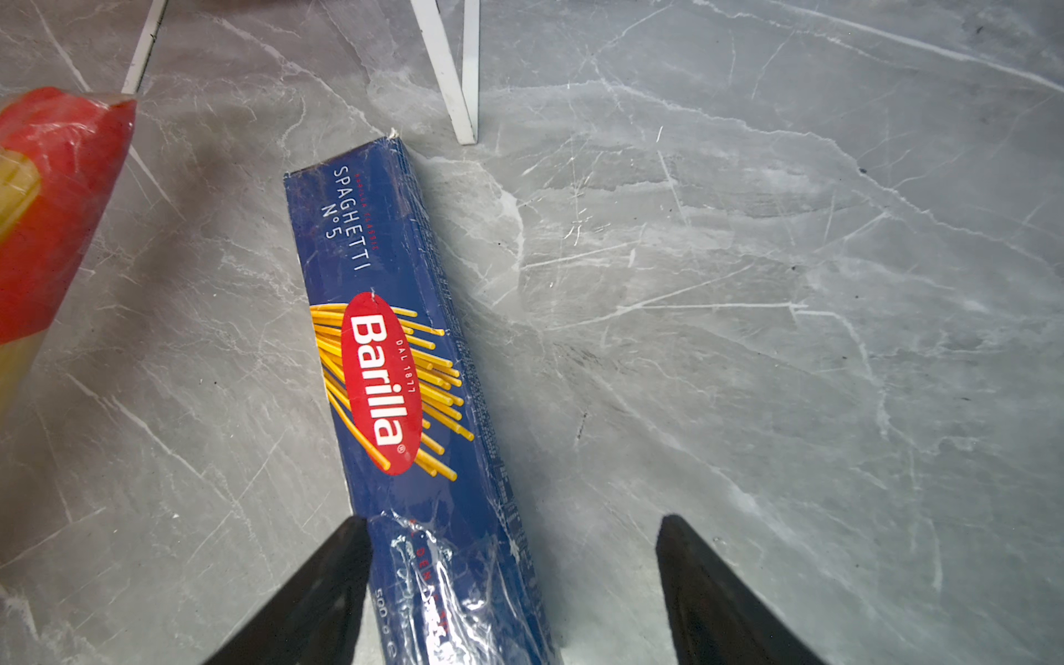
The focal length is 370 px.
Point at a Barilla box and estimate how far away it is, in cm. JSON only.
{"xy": [397, 375], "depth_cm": 17.2}
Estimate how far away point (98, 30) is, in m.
0.331
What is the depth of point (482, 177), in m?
0.245
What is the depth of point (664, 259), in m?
0.216
